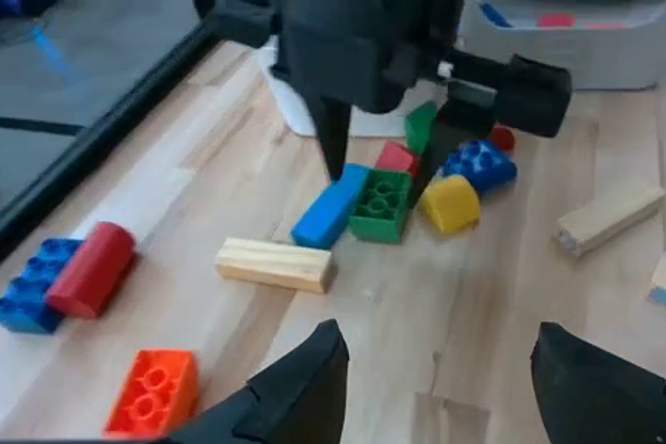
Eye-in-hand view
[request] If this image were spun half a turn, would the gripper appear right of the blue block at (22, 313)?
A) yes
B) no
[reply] B
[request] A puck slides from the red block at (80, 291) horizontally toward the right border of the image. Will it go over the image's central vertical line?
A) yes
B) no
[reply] A
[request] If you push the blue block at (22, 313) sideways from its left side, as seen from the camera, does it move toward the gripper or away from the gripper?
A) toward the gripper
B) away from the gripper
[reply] A
